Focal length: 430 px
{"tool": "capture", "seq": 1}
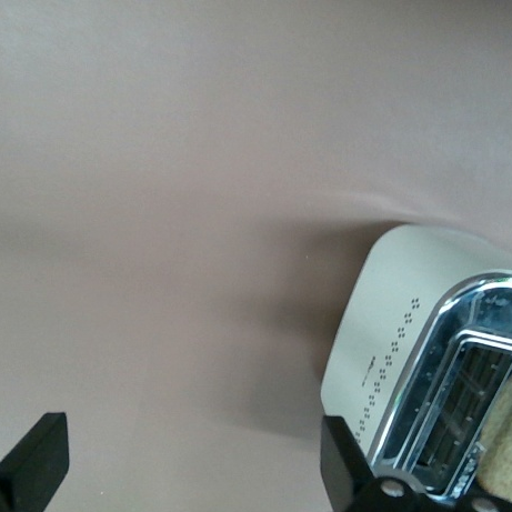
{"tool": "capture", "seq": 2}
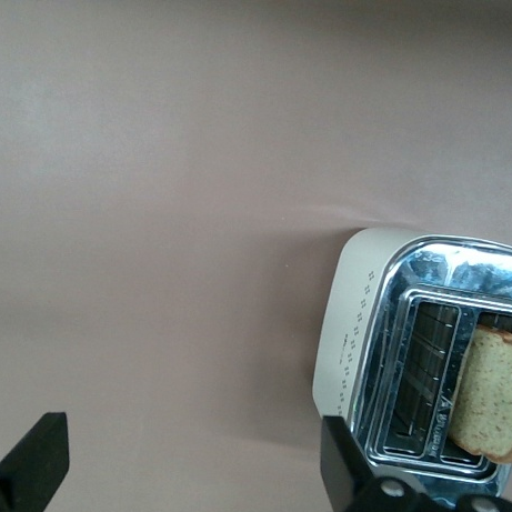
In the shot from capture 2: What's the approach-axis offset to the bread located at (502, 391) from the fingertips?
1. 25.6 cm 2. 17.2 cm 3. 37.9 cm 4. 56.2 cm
2.
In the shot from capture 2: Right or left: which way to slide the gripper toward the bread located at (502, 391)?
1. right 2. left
1.
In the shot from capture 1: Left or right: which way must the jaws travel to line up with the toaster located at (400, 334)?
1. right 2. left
1.
